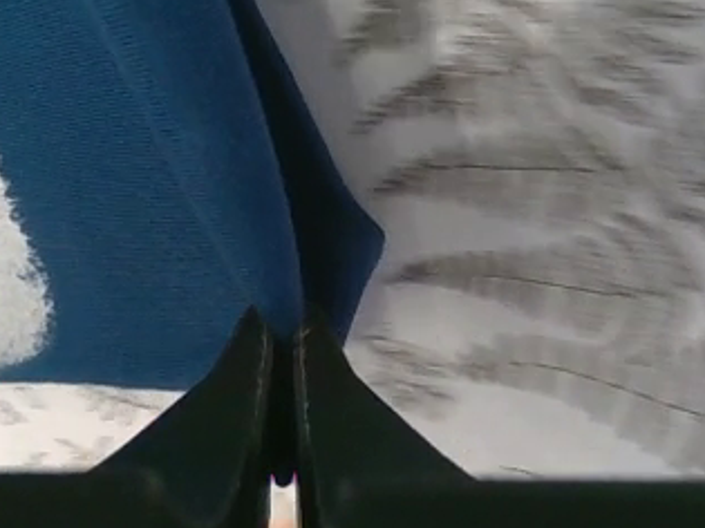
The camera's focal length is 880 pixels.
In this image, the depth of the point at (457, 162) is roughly 156 millimetres.
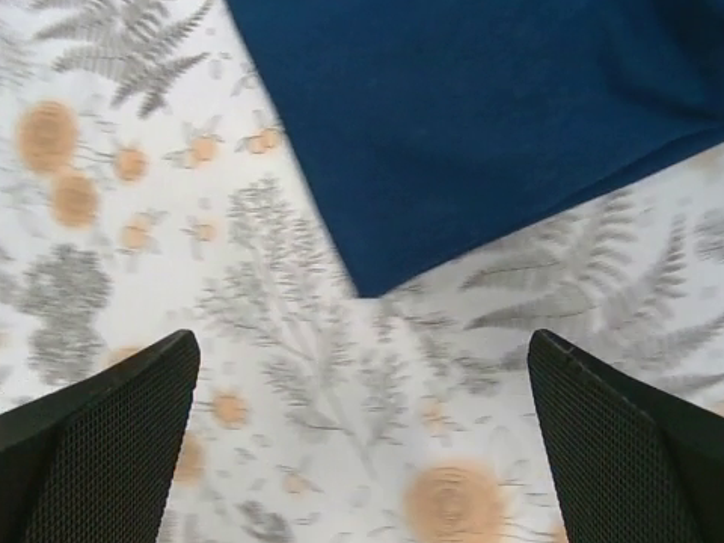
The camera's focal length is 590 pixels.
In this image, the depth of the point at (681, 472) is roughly 77 millimetres.
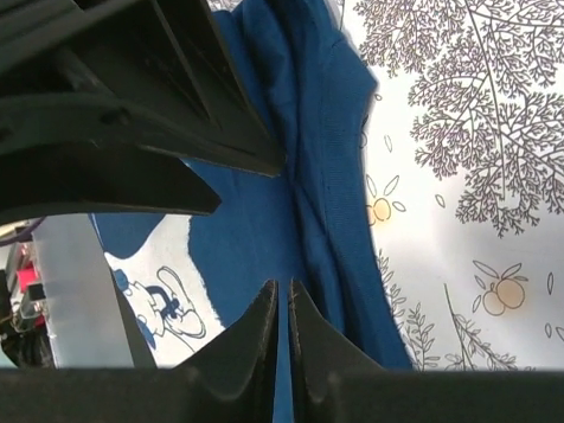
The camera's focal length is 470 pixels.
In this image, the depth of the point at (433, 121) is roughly 174 millimetres.
